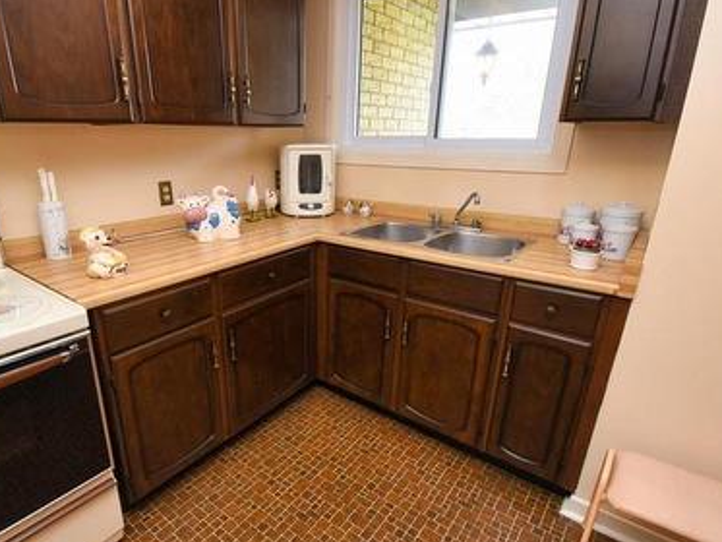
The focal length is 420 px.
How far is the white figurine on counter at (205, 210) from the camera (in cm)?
176.3
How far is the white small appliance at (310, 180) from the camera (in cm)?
222.3
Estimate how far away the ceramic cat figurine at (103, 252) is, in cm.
133.6
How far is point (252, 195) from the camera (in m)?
2.142
